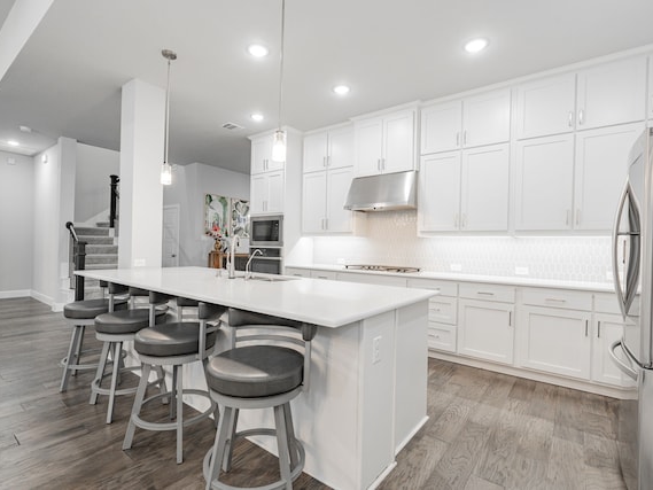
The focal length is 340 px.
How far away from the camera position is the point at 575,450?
203 cm

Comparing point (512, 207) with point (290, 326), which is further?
point (512, 207)

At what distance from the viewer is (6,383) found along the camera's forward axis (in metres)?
2.74

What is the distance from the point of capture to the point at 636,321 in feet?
5.03

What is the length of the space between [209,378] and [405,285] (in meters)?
2.66

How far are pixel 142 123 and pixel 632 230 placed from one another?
162 inches

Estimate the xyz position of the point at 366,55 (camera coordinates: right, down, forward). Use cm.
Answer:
(35, -167, 299)

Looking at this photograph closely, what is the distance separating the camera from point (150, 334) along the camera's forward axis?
1.95 m

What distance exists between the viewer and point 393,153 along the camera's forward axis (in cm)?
413

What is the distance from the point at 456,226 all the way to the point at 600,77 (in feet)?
5.75

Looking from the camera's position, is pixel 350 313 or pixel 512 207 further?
pixel 512 207

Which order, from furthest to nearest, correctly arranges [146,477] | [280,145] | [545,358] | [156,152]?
1. [156,152]
2. [545,358]
3. [280,145]
4. [146,477]

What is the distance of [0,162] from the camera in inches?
256

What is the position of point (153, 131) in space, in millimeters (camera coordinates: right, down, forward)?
(-1887, -1234, 3668)

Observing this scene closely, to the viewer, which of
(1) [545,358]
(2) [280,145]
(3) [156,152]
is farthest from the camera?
(3) [156,152]

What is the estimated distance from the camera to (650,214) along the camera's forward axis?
1.43m

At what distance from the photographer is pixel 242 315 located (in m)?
1.74

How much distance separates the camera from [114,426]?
7.10 ft

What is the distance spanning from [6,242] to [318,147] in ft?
21.3

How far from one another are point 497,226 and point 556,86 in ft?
4.50

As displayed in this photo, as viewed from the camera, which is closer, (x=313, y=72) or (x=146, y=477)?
(x=146, y=477)

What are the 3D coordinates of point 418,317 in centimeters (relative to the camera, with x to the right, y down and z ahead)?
(57, 45, 211)

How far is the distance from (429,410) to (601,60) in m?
3.25
